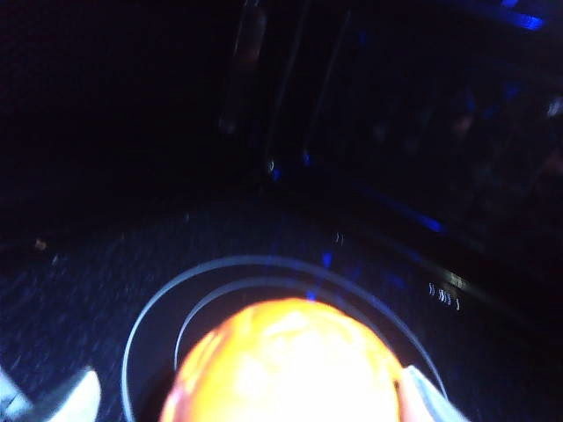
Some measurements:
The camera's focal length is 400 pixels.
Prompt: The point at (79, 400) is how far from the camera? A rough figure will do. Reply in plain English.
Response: The depth is 8 centimeters.

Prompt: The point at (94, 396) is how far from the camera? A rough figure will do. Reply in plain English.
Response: The depth is 9 centimeters.

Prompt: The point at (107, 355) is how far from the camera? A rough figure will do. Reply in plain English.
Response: The depth is 17 centimeters.

